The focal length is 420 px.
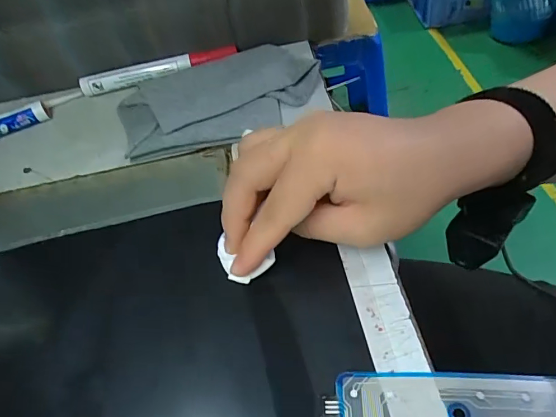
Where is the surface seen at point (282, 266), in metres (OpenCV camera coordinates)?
(0.002, 0.032, 0.233)

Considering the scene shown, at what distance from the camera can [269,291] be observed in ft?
0.75

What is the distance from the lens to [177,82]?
1.151ft

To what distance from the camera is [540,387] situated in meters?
0.18

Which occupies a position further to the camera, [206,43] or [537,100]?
[206,43]

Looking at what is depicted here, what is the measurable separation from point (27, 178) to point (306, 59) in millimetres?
239

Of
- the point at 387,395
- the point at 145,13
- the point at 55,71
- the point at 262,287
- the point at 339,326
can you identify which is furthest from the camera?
the point at 55,71

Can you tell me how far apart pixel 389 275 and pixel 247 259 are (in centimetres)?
7.6

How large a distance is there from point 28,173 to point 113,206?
9.7cm

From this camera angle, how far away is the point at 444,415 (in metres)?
0.18

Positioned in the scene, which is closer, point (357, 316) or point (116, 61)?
point (357, 316)

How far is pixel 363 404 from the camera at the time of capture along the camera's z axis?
18.5cm

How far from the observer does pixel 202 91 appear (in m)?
0.34

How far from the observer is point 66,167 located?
0.33 meters

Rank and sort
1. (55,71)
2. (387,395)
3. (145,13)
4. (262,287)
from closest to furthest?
(387,395), (262,287), (145,13), (55,71)

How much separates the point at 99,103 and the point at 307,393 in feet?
1.00

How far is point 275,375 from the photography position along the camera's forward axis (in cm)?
20.5

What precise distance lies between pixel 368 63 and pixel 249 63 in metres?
1.01

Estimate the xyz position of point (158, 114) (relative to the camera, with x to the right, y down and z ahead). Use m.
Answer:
(-0.093, -0.073, 0.329)

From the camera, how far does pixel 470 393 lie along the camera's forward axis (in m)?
0.18

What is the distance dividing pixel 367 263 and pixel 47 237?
0.21 meters

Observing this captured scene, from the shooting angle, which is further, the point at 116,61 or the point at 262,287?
the point at 116,61

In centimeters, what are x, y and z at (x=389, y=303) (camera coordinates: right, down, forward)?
(5.7, 4.8, 21.5)
